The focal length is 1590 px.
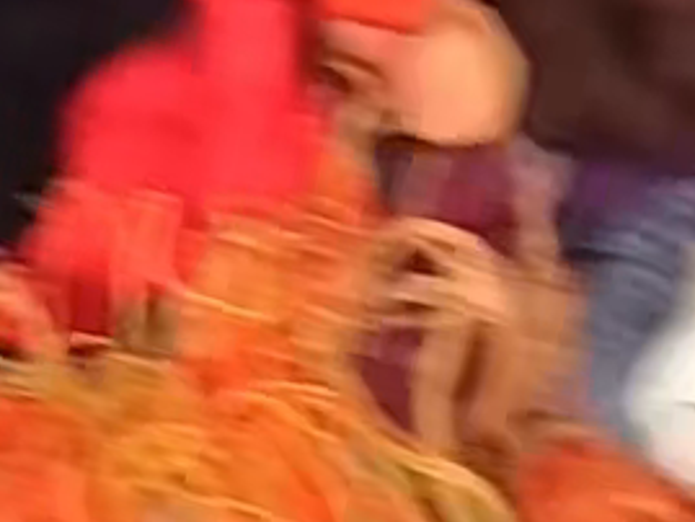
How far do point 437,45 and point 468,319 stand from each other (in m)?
0.104

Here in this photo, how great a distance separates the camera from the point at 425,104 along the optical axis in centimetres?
60.5

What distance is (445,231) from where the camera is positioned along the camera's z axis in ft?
1.903

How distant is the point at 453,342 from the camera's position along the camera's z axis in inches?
22.78

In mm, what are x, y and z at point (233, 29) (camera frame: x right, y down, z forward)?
(-44, -89, 616)

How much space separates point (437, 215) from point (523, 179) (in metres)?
0.036

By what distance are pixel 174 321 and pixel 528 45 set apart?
0.571 ft

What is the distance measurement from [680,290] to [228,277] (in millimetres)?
173

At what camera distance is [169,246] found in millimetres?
611

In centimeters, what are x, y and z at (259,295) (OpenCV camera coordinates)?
(-3.4, 1.3, 61.1)

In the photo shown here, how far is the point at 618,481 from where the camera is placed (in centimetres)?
61.6

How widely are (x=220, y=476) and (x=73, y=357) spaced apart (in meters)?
0.090

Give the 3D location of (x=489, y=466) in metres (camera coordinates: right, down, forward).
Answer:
(0.055, 0.079, 0.608)

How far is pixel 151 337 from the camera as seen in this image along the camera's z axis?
2.031 feet

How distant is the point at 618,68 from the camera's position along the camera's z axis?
60.2cm

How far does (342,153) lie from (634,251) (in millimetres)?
121

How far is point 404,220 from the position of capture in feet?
1.920

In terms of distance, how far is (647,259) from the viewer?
62.0cm
